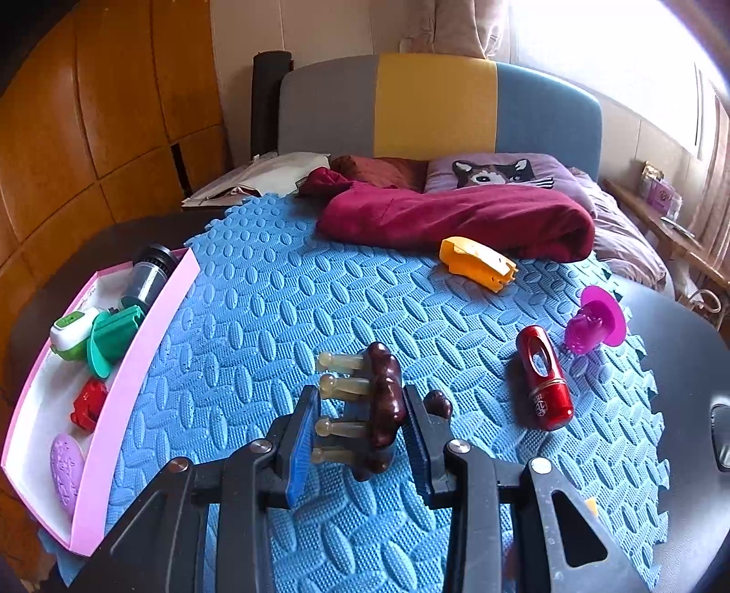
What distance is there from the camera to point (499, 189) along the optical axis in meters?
0.29

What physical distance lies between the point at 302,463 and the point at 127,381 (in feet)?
0.55

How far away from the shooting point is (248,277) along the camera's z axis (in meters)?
0.26

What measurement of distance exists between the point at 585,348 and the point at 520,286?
0.302 ft

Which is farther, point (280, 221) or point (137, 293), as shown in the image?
point (280, 221)

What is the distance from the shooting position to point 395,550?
10.1 centimetres

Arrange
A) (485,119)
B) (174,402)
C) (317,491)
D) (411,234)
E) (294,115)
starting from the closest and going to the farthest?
(317,491) < (174,402) < (411,234) < (485,119) < (294,115)

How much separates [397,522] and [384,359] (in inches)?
3.36

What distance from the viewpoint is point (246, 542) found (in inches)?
1.62

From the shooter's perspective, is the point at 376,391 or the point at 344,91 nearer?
the point at 376,391

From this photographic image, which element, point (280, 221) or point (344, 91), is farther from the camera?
point (344, 91)

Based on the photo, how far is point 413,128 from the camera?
2.296 ft

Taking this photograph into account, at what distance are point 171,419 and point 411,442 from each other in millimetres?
163

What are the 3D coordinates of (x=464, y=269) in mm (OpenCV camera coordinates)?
(95, -44, 237)

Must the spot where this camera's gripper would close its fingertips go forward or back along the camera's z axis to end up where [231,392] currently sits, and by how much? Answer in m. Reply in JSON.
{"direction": "forward", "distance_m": 0.039}

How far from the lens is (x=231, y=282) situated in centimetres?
25.3

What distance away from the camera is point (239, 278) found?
0.26 metres

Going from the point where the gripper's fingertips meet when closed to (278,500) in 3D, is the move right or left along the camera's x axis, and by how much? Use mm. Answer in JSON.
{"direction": "left", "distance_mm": 22}

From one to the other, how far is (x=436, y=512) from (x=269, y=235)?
1.048ft

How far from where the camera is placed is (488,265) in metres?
0.22

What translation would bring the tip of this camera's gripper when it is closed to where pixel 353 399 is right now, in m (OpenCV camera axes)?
(-0.003, -0.004, -0.020)

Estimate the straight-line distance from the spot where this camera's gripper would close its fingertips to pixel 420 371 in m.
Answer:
0.06

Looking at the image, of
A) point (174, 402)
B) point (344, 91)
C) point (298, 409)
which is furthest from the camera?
point (344, 91)

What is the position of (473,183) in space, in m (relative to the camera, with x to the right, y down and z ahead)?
(0.261, -0.308, 0.547)

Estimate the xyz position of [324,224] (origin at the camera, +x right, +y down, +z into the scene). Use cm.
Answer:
(-3.6, -9.7, 27.8)

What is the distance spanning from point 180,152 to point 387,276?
125.6 cm

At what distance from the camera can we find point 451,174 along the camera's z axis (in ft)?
1.99
